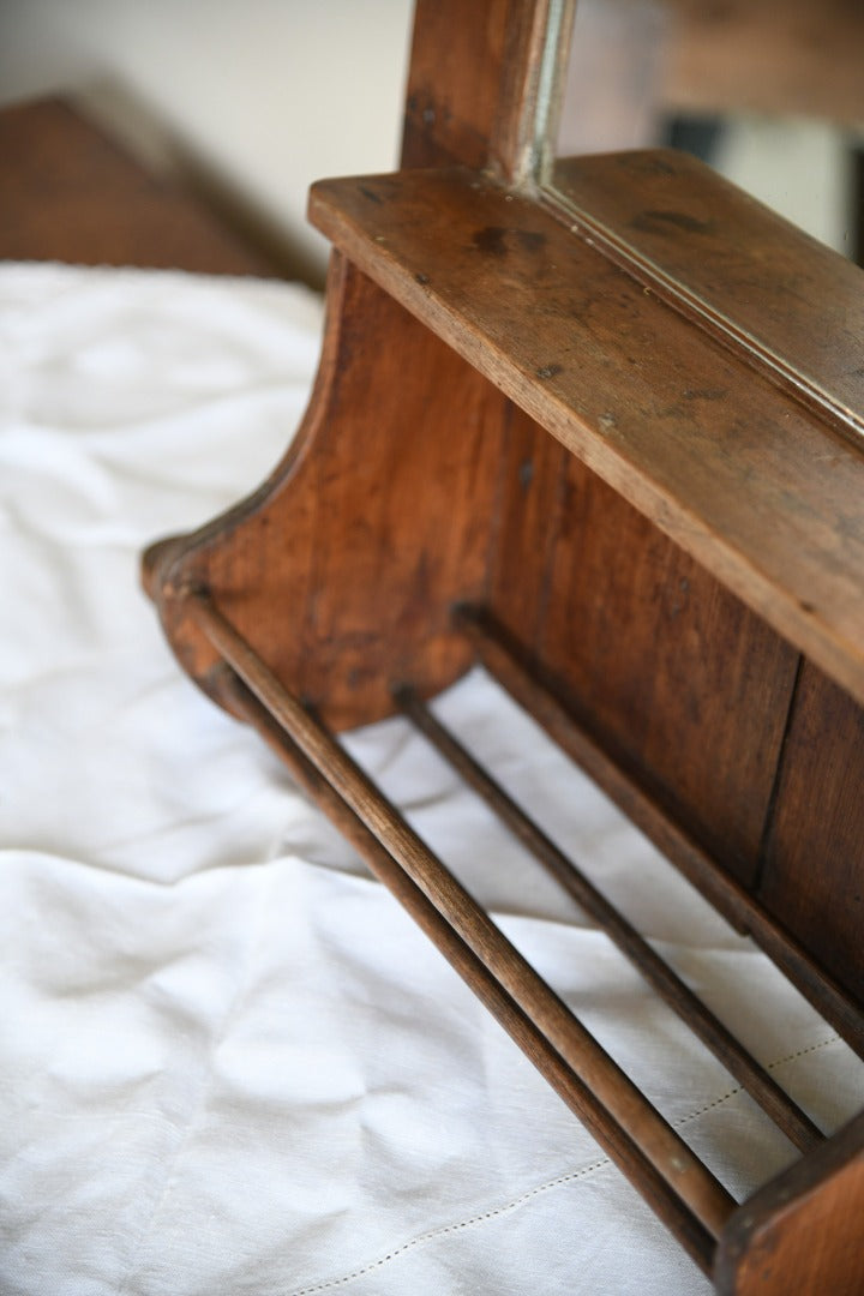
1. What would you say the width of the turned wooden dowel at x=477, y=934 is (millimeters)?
10 mm
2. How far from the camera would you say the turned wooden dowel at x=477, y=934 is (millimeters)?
753 mm
